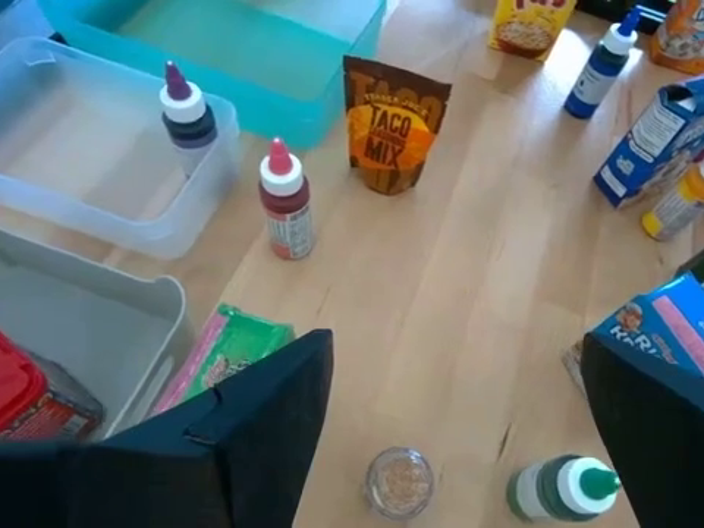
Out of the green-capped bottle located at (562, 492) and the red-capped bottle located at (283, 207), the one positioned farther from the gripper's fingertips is the red-capped bottle.
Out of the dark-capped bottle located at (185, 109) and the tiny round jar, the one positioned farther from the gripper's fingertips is the dark-capped bottle.
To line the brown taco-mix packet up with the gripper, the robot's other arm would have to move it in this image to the right.
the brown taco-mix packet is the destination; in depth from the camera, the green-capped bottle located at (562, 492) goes farther
